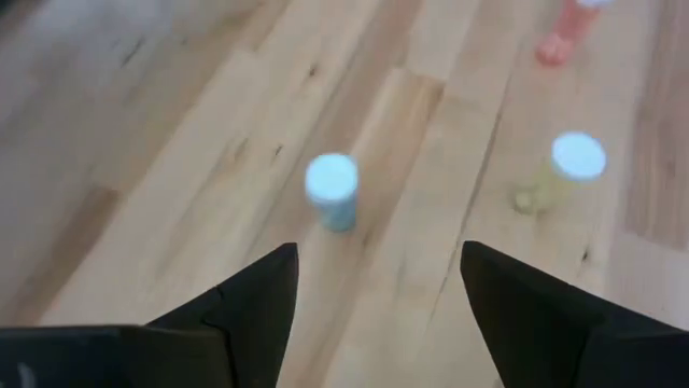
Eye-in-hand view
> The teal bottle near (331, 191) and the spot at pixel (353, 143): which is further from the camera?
The spot at pixel (353, 143)
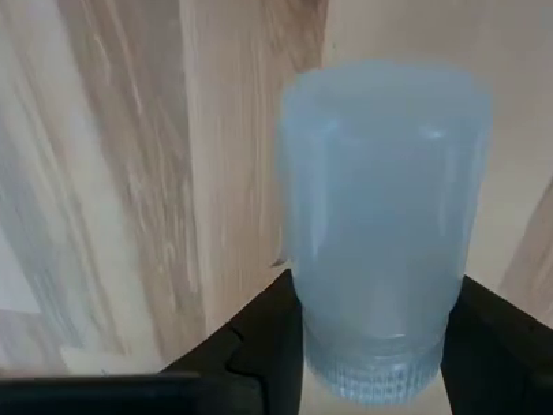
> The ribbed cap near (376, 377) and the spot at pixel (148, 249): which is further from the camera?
The spot at pixel (148, 249)
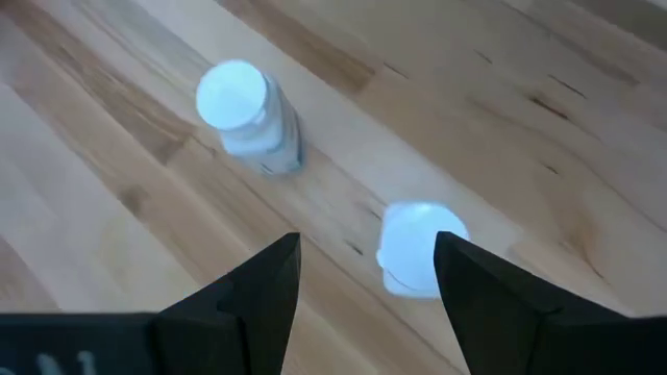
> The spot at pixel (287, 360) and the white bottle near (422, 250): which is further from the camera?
The spot at pixel (287, 360)
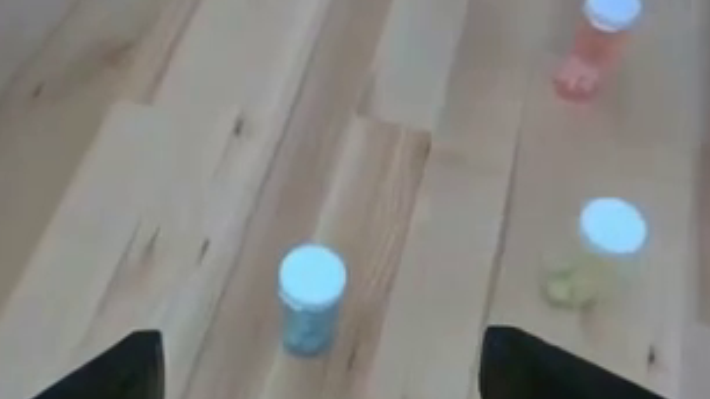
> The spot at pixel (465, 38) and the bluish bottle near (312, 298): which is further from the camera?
The spot at pixel (465, 38)
